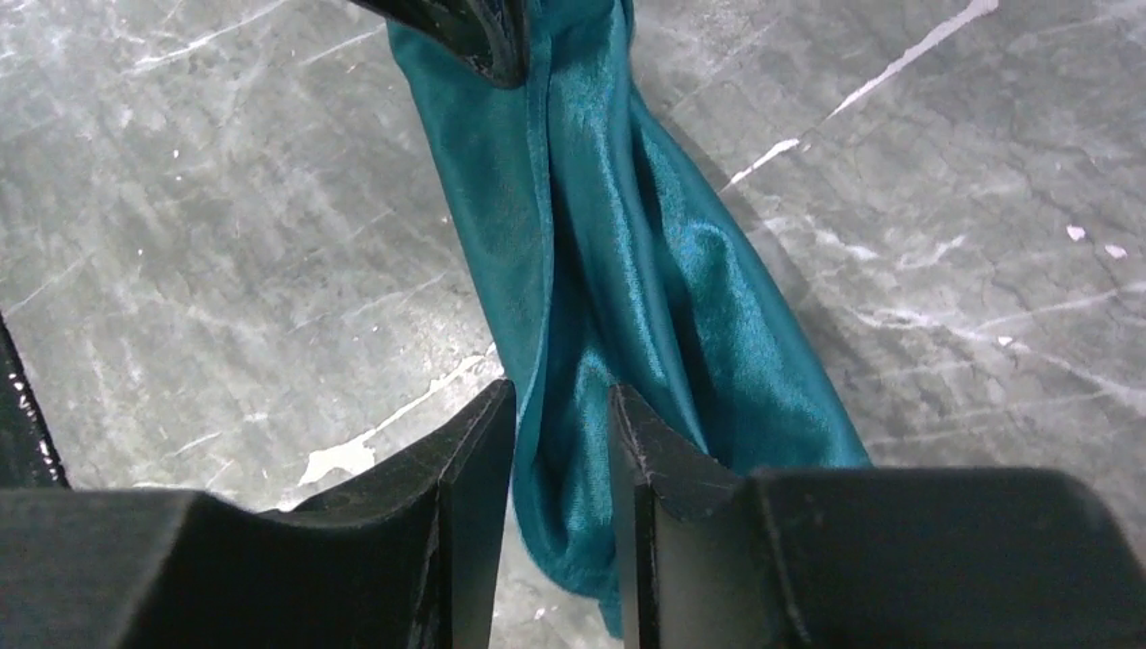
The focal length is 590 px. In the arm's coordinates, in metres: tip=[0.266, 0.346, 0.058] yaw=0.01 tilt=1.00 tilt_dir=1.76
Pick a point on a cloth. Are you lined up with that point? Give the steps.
Cloth: at (630, 296)
Where the gripper would land if it went straight down: (591, 393)
Offset right in the picture ≈ 0.014 m
Offset up in the picture ≈ 0.028 m
Picture right, in the arm's axes = (cos(yaw), sin(yaw)) = (cos(0.01), sin(0.01)) = (1.000, 0.010)
Picture up, in the arm's axes = (-sin(yaw), cos(yaw)) = (-0.010, 1.000)
Move = offset right × picture right + offset up × picture up = 0.014 × (1.000, 0.010) + 0.028 × (-0.010, 1.000) = (0.014, 0.028) m
Target = tip + move = (0.266, 0.346) + (0.014, 0.028) = (0.280, 0.374) m
Distance to move = √(0.014² + 0.028²) = 0.031 m
Lined up (within 0.02 m)? 0.031 ≥ 0.02, so no
